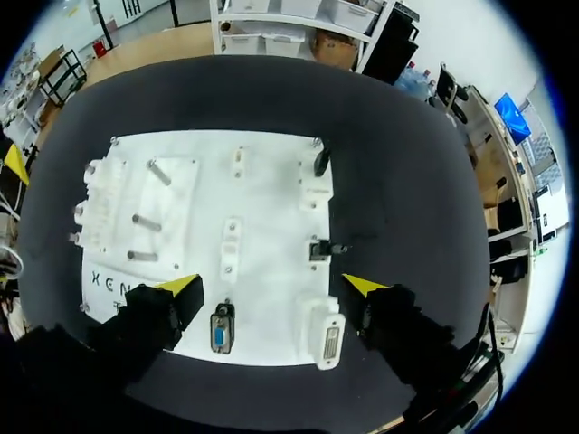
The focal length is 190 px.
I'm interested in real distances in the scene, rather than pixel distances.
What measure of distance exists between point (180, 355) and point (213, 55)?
473mm

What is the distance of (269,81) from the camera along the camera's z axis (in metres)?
0.249

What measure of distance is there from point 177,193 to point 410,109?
43.2cm

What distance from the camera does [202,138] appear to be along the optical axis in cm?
20.0

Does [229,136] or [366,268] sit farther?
[229,136]

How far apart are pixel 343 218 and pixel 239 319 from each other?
14.5cm

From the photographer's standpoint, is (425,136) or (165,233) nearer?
(165,233)

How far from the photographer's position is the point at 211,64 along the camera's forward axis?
25.5cm

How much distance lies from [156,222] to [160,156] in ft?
0.269

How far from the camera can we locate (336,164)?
0.705 ft

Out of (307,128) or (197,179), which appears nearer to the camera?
(197,179)

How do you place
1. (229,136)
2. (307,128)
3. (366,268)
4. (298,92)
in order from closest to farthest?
(366,268)
(229,136)
(307,128)
(298,92)

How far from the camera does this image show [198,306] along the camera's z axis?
0.302 feet

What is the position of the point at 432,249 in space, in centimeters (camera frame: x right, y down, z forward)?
(21.3, 5.2, 19.8)

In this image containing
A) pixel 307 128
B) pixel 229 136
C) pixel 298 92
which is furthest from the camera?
pixel 298 92

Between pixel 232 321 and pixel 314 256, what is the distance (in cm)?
8.5

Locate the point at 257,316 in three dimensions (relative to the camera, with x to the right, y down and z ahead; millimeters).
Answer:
(-20, 96, 155)

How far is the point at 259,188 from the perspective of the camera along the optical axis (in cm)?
18.9

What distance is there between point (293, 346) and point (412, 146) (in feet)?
1.075

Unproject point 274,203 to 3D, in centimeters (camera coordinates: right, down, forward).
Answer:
(-0.4, -0.7, 18.6)

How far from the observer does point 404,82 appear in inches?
44.87

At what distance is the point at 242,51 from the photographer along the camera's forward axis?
40.30 inches

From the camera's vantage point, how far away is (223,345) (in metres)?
0.106
